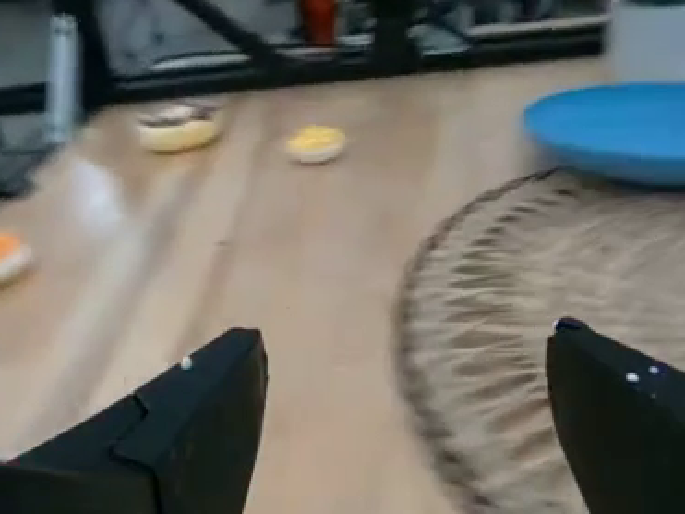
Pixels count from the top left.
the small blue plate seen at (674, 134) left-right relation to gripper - right
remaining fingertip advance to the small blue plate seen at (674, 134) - 36.1 centimetres
